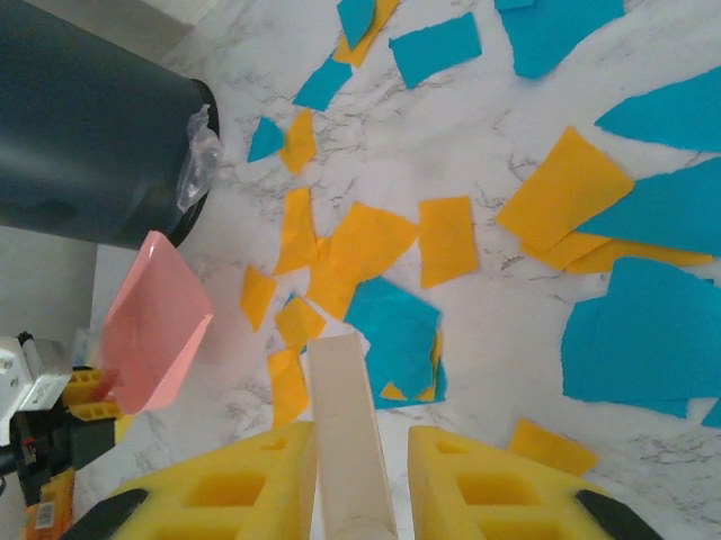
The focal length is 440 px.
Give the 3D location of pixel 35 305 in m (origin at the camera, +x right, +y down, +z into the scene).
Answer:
(-0.529, 0.052, 0.715)

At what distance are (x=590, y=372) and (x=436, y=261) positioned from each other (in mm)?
111

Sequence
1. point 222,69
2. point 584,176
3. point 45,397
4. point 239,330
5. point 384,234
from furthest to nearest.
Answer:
point 222,69 → point 239,330 → point 45,397 → point 384,234 → point 584,176

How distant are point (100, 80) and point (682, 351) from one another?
503 millimetres

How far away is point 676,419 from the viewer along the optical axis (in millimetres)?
195

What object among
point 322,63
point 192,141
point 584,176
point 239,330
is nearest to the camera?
point 584,176

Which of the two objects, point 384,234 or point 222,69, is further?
point 222,69

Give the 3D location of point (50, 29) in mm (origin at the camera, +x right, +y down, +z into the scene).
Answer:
(-282, -223, 401)

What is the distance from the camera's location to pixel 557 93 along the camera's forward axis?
0.821 feet

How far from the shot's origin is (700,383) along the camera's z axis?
0.189 metres

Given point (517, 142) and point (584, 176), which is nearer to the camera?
point (584, 176)

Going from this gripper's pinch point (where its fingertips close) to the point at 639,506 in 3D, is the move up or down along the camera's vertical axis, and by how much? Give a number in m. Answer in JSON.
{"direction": "down", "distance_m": 0.070}

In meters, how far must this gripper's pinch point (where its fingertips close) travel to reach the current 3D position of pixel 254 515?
0.039

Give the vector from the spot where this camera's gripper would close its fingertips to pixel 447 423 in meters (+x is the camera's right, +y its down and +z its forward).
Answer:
(0.052, 0.055, 0.175)

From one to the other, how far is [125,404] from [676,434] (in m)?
0.397

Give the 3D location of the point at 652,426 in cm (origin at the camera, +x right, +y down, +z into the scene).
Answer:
(13.3, 7.0, 20.0)

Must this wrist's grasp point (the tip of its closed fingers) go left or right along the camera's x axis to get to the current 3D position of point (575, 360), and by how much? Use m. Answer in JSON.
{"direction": "right", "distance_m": 0.109}

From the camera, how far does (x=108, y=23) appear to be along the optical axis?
1.870 feet

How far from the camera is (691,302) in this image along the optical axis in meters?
0.193

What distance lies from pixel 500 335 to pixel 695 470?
0.103m

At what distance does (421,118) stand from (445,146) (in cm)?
3.3

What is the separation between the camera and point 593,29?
0.241 m

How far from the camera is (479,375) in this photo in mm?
259

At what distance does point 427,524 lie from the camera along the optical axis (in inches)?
2.76

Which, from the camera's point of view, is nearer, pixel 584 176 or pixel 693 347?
pixel 693 347

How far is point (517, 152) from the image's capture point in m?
0.262

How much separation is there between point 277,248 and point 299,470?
34.2cm
